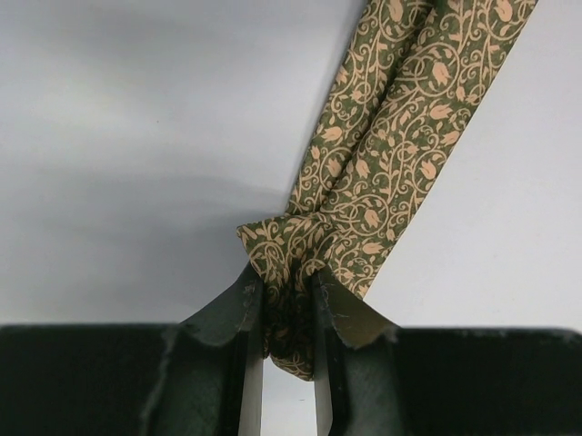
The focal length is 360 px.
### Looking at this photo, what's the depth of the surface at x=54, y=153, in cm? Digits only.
14.1

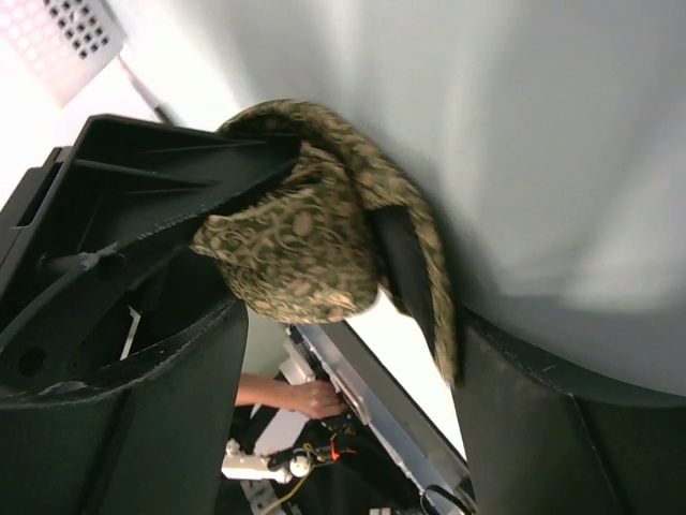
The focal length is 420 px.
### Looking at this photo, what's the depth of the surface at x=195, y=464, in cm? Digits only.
10.0

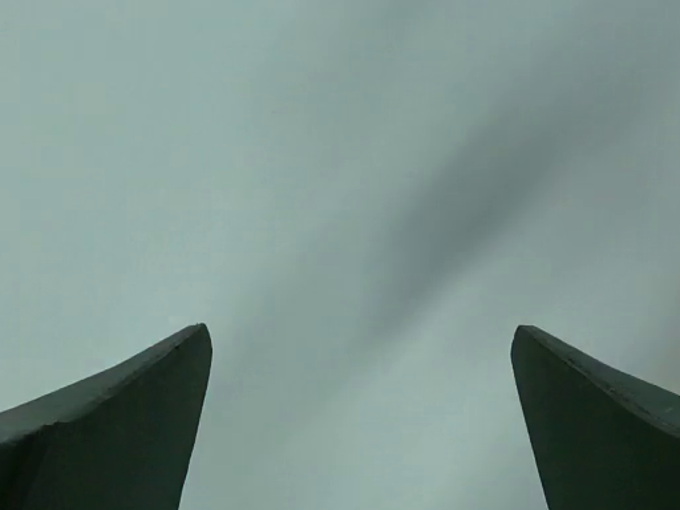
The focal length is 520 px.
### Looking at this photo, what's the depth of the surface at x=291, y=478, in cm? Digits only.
33.4

